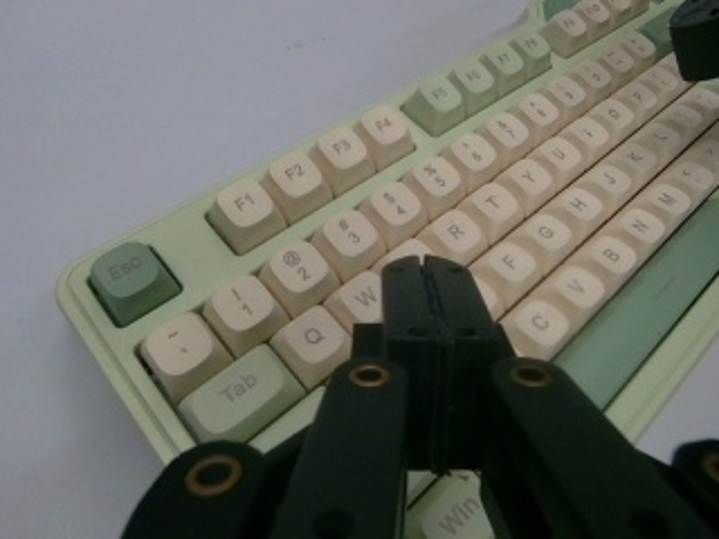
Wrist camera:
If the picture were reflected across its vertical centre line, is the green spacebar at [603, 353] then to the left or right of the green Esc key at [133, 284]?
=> left
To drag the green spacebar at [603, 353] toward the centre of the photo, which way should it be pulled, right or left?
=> left
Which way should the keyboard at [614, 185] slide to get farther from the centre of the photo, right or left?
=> right
